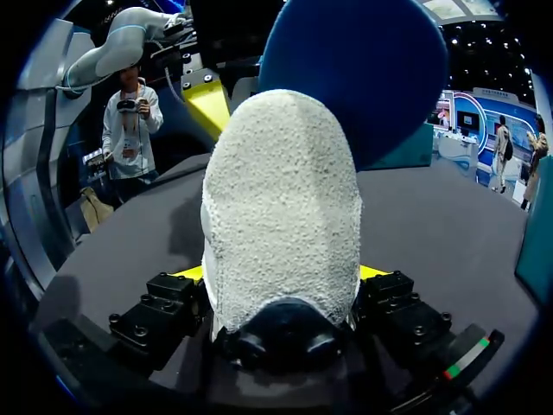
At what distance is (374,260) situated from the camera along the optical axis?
5.92 inches

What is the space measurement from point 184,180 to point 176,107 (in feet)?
7.852

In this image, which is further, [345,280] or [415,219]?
[415,219]

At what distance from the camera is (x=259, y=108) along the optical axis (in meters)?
0.060

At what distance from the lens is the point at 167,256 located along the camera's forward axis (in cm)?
17.3

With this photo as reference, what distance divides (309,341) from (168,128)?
2.850 m

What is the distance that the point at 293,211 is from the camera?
0.197 feet

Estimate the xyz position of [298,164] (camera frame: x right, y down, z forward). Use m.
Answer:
(0.006, -0.012, 0.060)

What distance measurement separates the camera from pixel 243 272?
6.0 cm

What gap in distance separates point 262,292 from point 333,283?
2.6cm

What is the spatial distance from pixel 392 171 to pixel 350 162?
44.0 centimetres

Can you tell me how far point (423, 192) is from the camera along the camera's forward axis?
0.919ft

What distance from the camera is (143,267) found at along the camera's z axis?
152 millimetres

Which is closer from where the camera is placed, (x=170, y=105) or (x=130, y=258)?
(x=130, y=258)

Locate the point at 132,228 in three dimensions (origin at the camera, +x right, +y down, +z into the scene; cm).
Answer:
(-24.5, 4.9, 22.9)

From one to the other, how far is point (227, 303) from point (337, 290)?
4.2 centimetres

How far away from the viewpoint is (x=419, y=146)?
1.367ft

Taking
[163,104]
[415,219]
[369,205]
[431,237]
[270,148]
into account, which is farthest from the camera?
[163,104]

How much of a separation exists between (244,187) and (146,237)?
0.239 metres

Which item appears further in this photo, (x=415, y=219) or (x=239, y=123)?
(x=415, y=219)

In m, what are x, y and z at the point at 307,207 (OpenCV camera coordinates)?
(0.009, 0.003, 0.060)

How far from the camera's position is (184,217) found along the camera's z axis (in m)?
0.261

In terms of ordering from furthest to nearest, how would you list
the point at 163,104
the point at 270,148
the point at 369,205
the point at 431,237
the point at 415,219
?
the point at 163,104 > the point at 369,205 > the point at 415,219 > the point at 431,237 > the point at 270,148
